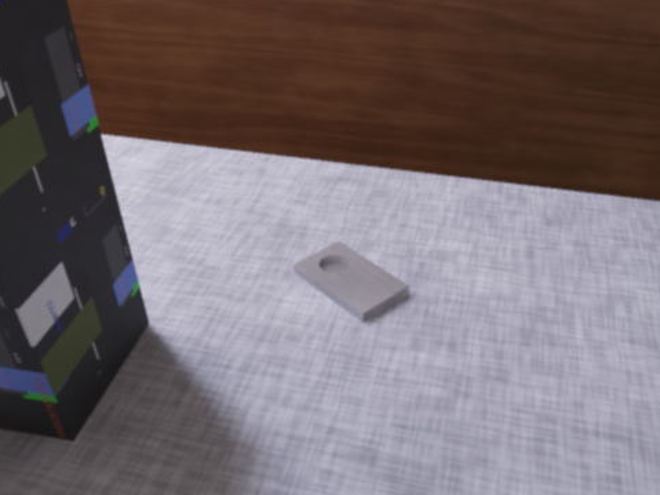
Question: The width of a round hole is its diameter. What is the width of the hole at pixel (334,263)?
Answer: 1 in

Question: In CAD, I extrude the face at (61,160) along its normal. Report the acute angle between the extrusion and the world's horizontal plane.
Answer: 0 deg

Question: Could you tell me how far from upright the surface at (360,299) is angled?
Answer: 89 deg

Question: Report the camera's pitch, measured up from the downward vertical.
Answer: 55 deg

